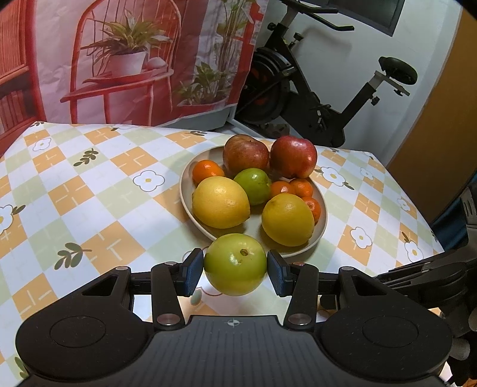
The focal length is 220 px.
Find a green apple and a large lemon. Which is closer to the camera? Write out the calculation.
Green apple: at (234, 260), depth ≈ 13.9 cm
Large lemon: at (221, 204), depth ≈ 22.2 cm
Compare the depths: 13.9 < 22.2
Answer: green apple
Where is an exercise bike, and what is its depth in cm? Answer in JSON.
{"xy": [267, 97], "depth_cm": 119.4}
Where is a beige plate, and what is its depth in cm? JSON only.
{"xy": [250, 227], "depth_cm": 26.5}
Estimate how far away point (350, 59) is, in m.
0.994
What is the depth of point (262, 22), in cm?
87.7
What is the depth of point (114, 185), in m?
0.266
